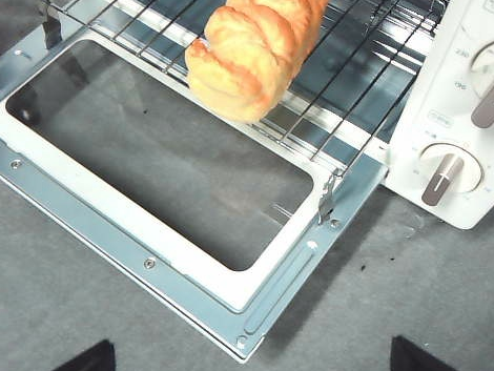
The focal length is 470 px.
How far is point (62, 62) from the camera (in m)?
0.403
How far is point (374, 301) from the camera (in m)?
0.328
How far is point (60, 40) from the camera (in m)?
0.377
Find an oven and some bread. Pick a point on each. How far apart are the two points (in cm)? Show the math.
Oven: at (427, 95), depth ≈ 24.9 cm
Bread: at (261, 36), depth ≈ 26.0 cm
Gap in the image plane ≈ 9.4 cm
Depth gap = 26.0 - 24.9 = 1.1 cm
Distance = √(gap in the image plane² + depth gap²) = √(9.4² + 1.1²) = 9.5 cm
